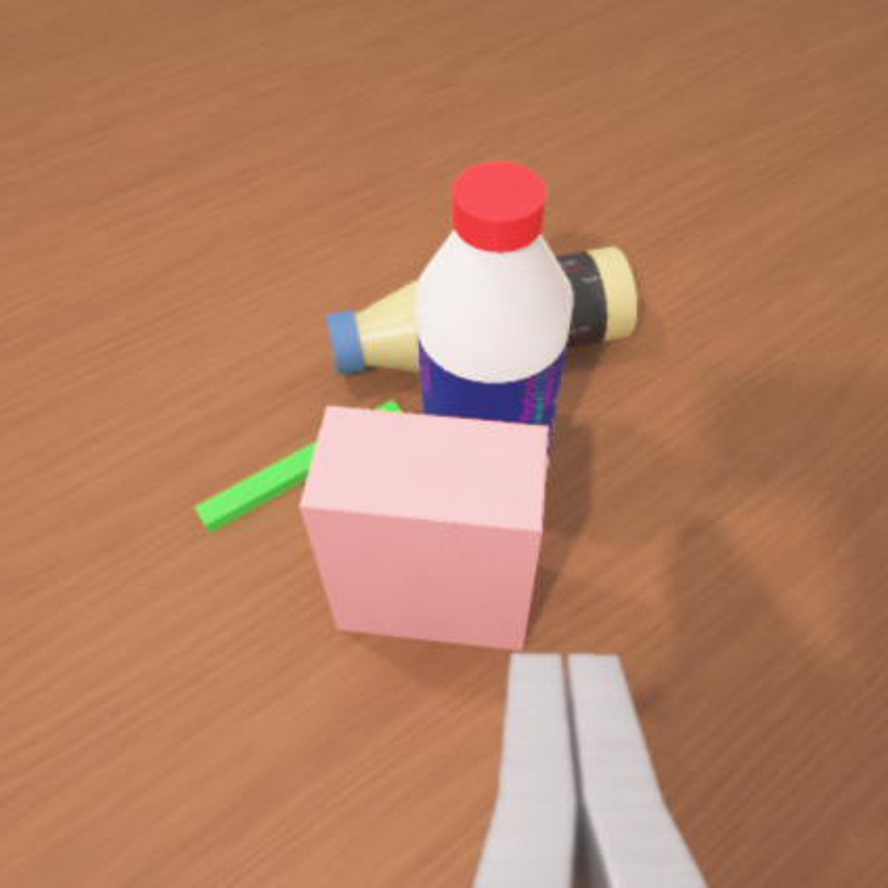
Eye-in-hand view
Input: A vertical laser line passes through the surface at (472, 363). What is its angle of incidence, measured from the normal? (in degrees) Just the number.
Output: 90
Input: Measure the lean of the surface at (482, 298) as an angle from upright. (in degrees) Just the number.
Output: 27
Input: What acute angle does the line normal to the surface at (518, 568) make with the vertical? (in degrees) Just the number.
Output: 90
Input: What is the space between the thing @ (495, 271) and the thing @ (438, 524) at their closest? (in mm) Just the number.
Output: 22
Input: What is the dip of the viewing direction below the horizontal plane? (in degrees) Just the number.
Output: 56
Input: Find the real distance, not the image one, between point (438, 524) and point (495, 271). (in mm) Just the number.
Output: 84
